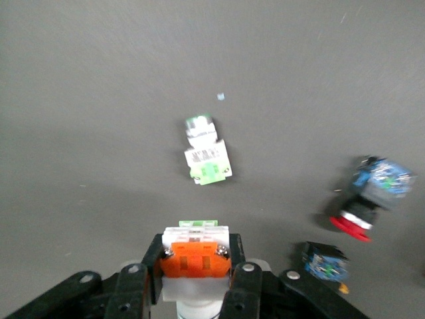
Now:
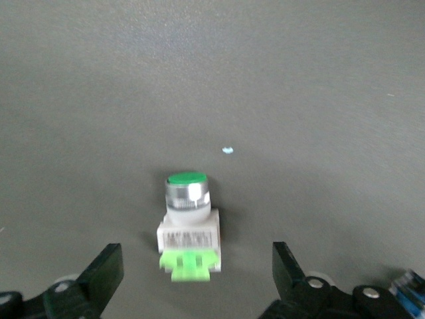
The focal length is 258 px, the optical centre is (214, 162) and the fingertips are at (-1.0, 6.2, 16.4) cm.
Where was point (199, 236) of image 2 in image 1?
[213, 151]
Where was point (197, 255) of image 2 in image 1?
[214, 164]
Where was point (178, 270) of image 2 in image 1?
[203, 176]
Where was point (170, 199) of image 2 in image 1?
[189, 131]
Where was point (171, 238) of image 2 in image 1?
[195, 155]
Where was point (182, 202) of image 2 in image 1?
[197, 131]
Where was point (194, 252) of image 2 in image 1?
[211, 163]
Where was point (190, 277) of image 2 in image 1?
[213, 179]
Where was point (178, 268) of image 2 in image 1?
[203, 175]
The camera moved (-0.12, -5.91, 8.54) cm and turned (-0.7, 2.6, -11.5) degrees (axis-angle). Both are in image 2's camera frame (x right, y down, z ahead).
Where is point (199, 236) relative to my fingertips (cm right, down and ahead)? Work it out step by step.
In image 1: (213, 151)
Lens distortion: small
Without the rotation = (213, 151) rotated by (0.7, -2.6, 11.5) degrees = (204, 147)
Shift in y = 147 − 236 = -89 px
Pixels from centre = 147 − 162 = -15 px
Depth = (focal length × move down − pixels from centre × move ahead) / shift = (258 × (-5.91) − (-15) × 8.54) / (-89) = (-1524.78 − (-128.1)) / (-89) = -1396.68 / (-89) = 15.7 cm
Right of the camera = (x − centre x) × depth / focal length = (199 − 214) × 15.7 / 258 = -0.9 cm
Down from the camera = (y − centre y) × depth / focal length = (236 − 162) × 15.7 / 258 = 4.5 cm
Offset = (right, down, depth) − fingertips = (-0.9, 4.5, 15.7) − (-1.0, 6.2, 16.4) = (0.1, -1.7, -0.7) cm
Between the fingers? maybe
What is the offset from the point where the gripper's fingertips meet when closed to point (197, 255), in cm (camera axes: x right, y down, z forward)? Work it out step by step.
In image 1: (214, 164)
Lens distortion: small
Without the rotation = (214, 164) rotated by (0.7, -2.6, 11.5) degrees = (202, 160)
Shift in y = 160 − 255 = -95 px
Pixels from centre = 160 − 162 = -2 px
Depth = (focal length × move down − pixels from centre × move ahead) / shift = (258 × (-5.91) − (-2) × 8.54) / (-95) = (-1524.78 − (-17.08)) / (-95) = -1507.7 / (-95) = 15.9 cm
Right of the camera = (x − centre x) × depth / focal length = (197 − 214) × 15.9 / 258 = -1.0 cm
Down from the camera = (y − centre y) × depth / focal length = (255 − 162) × 15.9 / 258 = 5.7 cm
Offset = (right, down, depth) − fingertips = (-1.0, 5.7, 15.9) − (-1.0, 6.2, 16.4) = (0.0, -0.5, -0.5) cm
Between the fingers? yes
